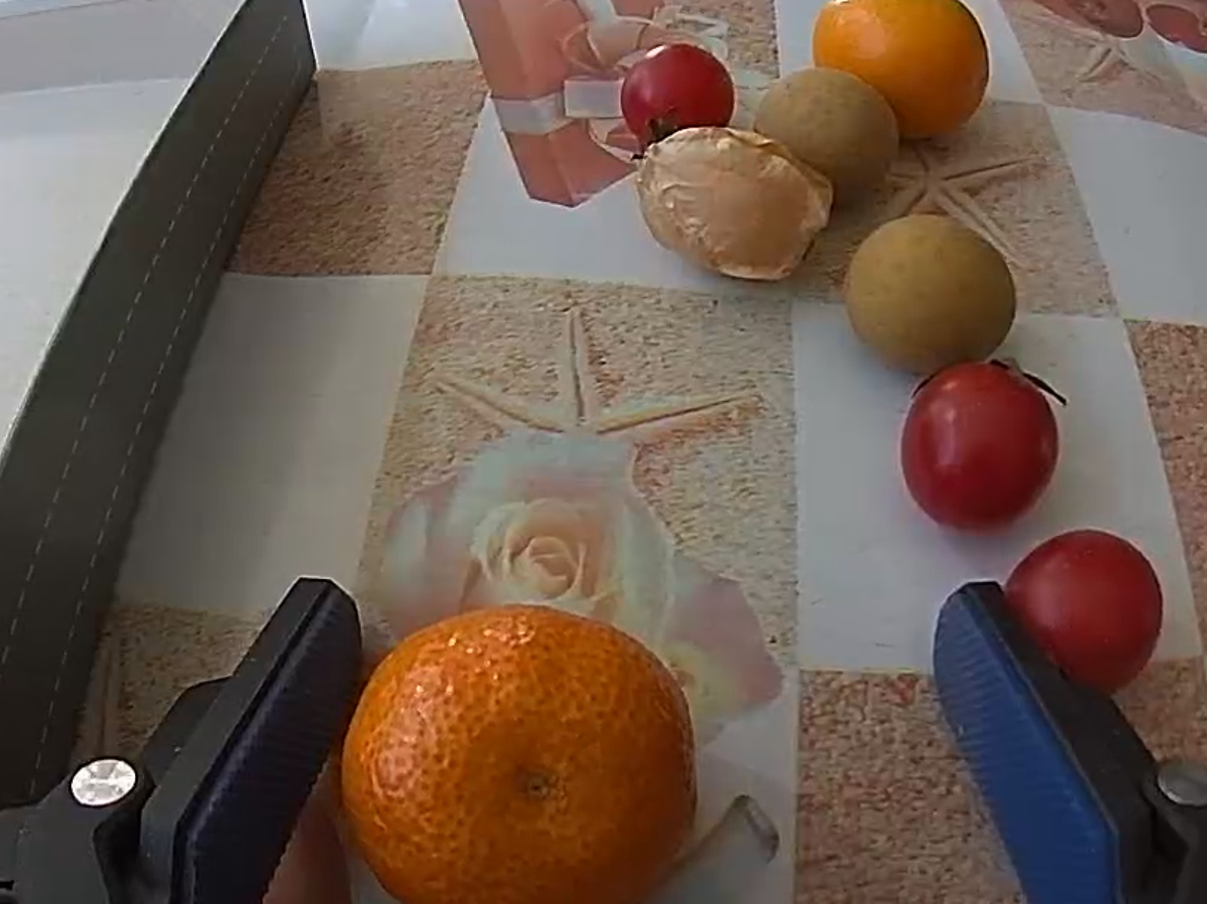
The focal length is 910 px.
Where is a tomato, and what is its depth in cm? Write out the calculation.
Position in the image: (977, 444)
Edges: (979, 362), (979, 527)
Span in the image = 527 - 362 = 165 px
True span ~ 2.3 cm
Depth = focal length * true span / span in the image = 910 * 2.3 / 165 = 12.7 cm
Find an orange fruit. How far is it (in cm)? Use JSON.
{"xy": [515, 772], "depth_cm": 8.4}
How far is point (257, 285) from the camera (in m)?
0.16
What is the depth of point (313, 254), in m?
0.16
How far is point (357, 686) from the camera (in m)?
0.11
